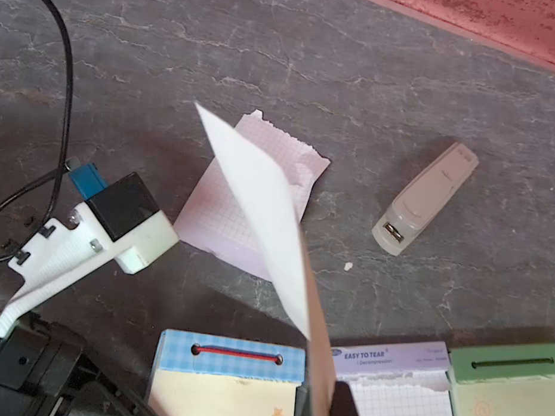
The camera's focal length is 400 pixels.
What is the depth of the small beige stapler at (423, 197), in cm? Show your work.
Physical span ~ 10.7 cm
Endpoints: (380, 246), (468, 148)
Span in the image = sqrt((468 - 380)**2 + (246 - 148)**2) = 132 px
Depth = focal length * physical span / span in the image = 400 * 10.7 / 132 = 32.4 cm
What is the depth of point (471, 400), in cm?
27.0
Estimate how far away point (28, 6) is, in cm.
38.3
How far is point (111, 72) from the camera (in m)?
0.363
